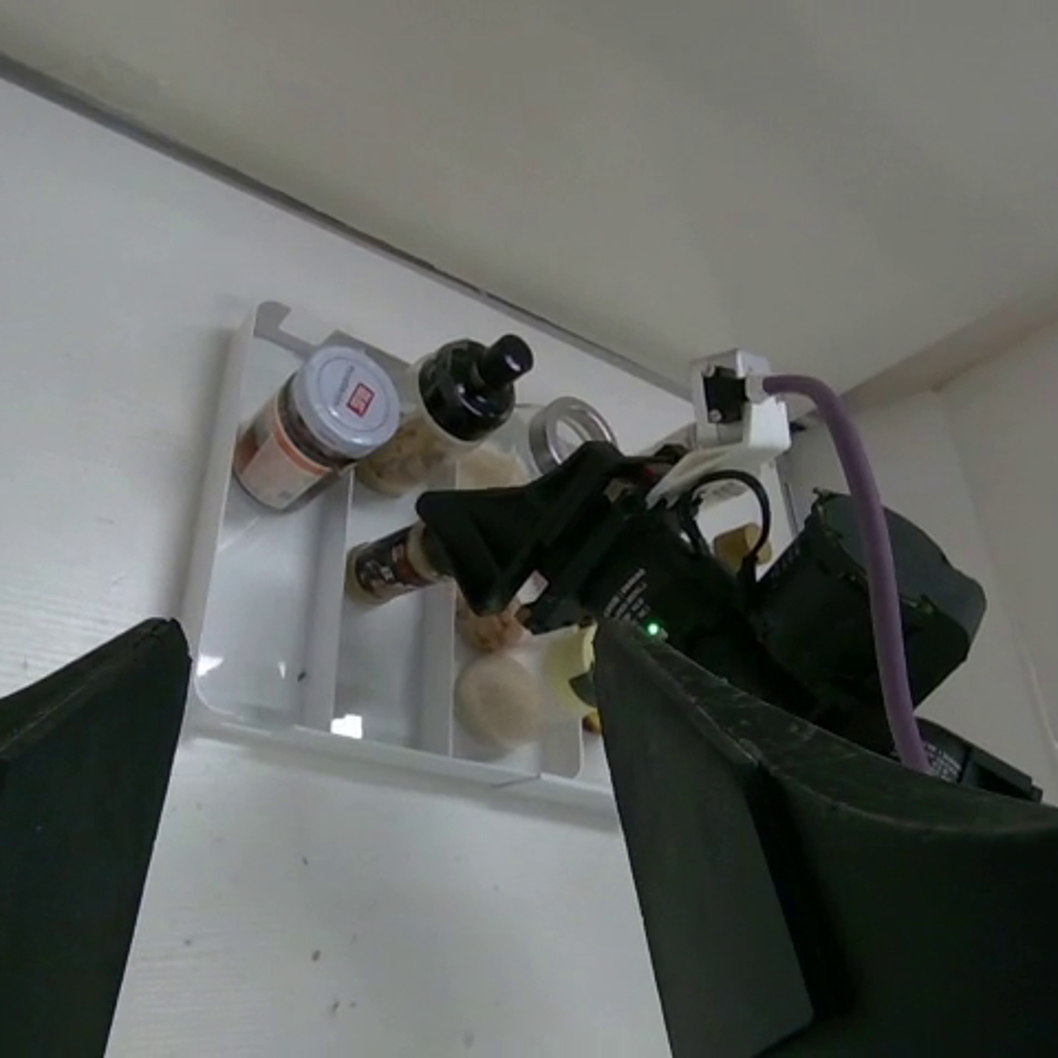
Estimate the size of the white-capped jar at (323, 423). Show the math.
Real span ≈ 10.6 cm
Endpoints: (253, 494), (381, 367)
Span in pixels = sqrt((381 - 253)^2 + (494 - 367)^2) = 180 px
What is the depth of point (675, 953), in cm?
10.7
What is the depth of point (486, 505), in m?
0.41
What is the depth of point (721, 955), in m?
0.09
